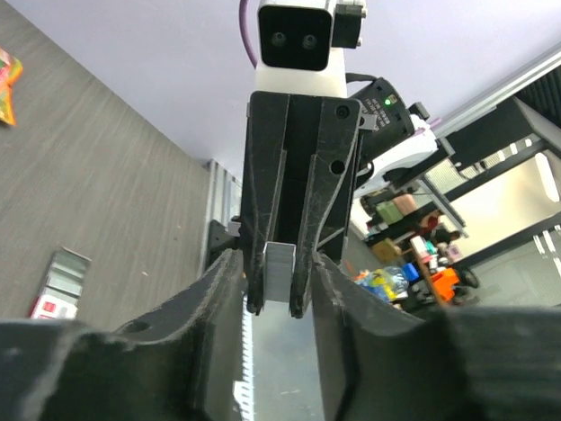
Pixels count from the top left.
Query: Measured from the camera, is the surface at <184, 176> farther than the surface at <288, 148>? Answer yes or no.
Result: Yes.
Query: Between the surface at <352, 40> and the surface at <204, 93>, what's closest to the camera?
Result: The surface at <352, 40>.
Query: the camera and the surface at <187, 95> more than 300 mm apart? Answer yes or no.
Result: Yes.
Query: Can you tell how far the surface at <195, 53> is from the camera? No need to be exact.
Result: 689 mm.
